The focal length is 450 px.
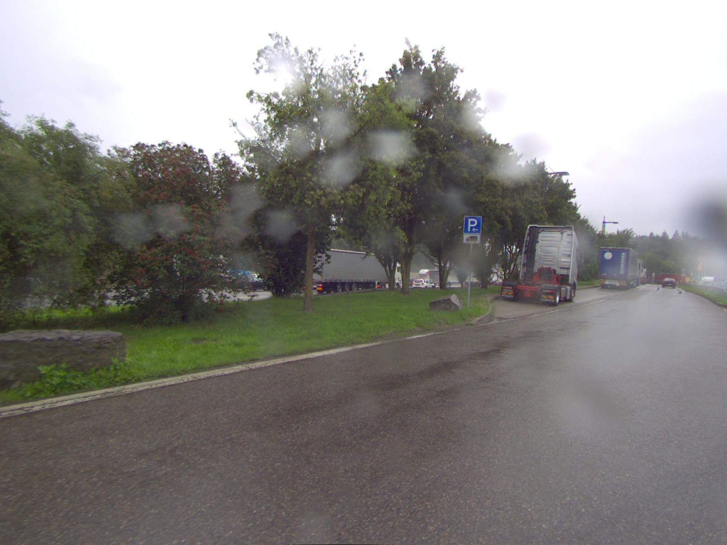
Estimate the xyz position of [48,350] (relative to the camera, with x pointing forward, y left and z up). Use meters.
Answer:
(5.01, 3.66, -0.87)

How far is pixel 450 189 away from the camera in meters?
19.7

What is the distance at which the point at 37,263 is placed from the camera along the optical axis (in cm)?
727

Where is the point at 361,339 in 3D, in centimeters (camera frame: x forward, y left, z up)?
(920, 5, -132)

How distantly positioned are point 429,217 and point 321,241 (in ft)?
17.9

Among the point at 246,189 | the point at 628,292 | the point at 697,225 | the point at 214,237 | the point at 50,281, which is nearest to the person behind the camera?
the point at 50,281

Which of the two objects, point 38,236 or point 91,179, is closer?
point 38,236

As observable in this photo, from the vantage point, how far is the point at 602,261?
46636mm

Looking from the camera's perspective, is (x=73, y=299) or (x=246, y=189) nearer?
(x=73, y=299)

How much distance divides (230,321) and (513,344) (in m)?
6.27

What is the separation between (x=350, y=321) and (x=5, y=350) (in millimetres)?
6875

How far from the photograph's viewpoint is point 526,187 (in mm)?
28761

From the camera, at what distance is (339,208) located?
12093 millimetres

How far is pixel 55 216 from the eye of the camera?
7.46m

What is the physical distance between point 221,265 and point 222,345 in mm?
3834

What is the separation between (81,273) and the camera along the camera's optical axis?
328 inches

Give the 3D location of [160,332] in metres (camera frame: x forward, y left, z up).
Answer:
(8.75, 4.07, -1.16)

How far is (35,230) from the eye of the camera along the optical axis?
734 cm

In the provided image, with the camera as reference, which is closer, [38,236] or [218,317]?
[38,236]

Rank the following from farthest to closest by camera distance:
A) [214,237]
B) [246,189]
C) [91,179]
[246,189], [214,237], [91,179]

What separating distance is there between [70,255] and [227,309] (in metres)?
4.50

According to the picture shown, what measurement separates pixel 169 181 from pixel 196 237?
183 centimetres

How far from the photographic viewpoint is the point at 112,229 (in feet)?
30.0
